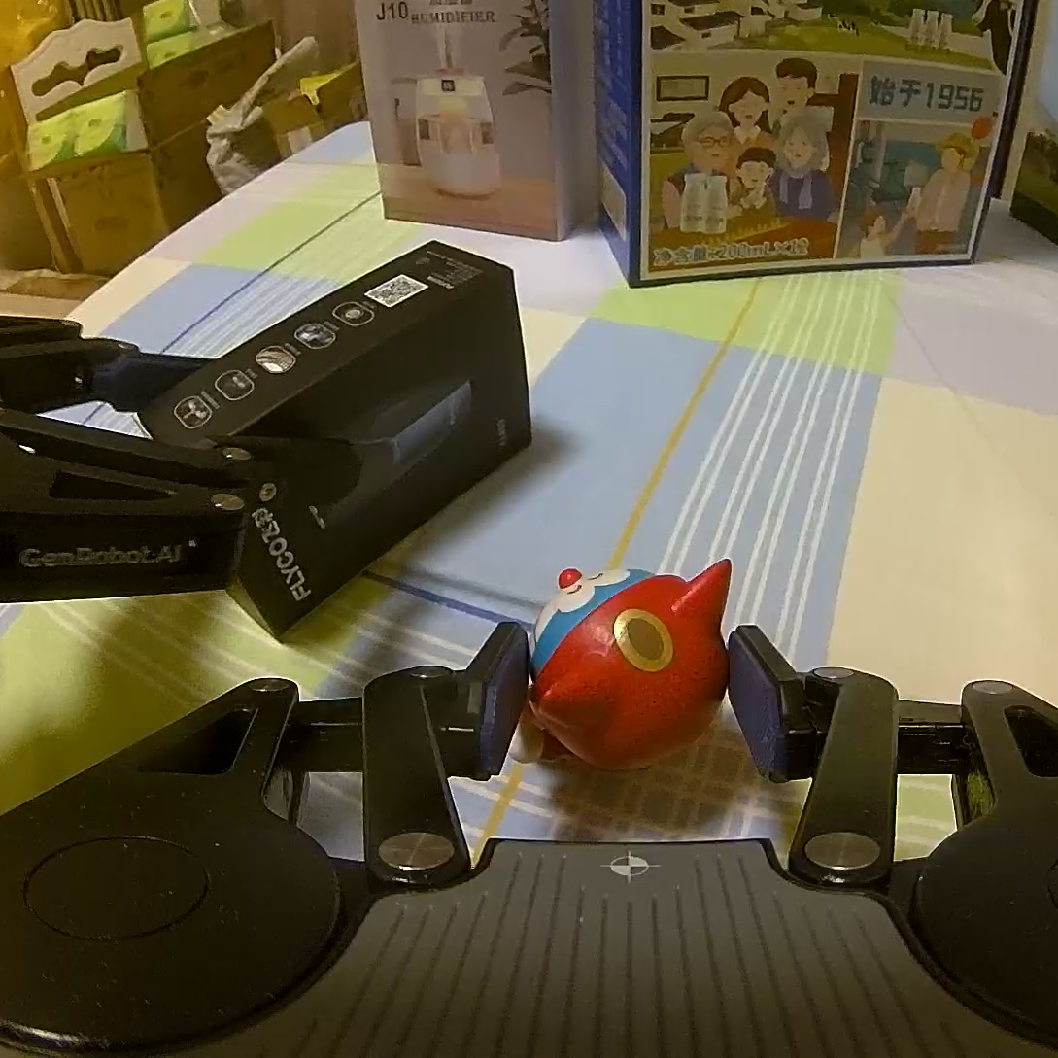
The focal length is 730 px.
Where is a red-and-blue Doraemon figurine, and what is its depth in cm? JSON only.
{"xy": [627, 647], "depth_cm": 12.7}
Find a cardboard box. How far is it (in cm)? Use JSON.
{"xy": [475, 24], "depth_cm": 33.7}
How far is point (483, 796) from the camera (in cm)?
18.4
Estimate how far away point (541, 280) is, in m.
0.383
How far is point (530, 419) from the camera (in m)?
0.281
